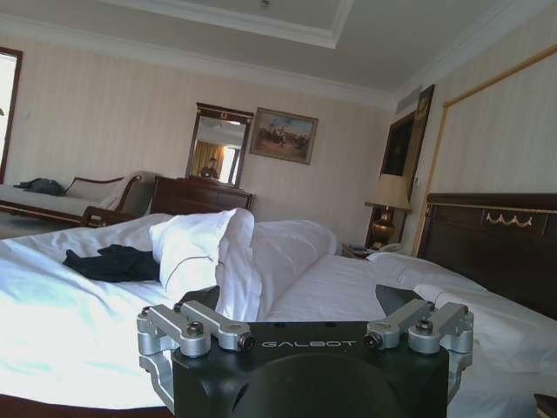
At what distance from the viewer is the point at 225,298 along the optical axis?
2.745 ft

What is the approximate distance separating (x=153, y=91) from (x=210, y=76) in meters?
0.754

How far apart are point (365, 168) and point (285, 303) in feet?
11.710

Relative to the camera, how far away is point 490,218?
1.956 meters

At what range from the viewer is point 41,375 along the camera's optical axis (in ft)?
2.586

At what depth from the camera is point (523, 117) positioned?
6.283ft

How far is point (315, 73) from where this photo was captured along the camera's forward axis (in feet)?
13.865

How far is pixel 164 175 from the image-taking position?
4447mm

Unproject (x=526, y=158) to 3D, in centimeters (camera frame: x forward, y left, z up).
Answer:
(182.4, -131.9, 29.8)

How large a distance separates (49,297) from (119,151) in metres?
4.018

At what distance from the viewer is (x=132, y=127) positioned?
442.3 cm

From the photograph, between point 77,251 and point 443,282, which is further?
point 443,282

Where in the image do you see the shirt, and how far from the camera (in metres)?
(109, 261), 0.992 metres

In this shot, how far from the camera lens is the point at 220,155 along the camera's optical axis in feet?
14.537

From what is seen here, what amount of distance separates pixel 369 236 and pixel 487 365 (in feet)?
11.260

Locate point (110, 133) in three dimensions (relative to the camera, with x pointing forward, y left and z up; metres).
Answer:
(4.421, 2.202, 1.036)

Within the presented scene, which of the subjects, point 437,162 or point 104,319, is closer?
point 104,319

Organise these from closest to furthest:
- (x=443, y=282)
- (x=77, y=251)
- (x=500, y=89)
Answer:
(x=77, y=251) < (x=443, y=282) < (x=500, y=89)
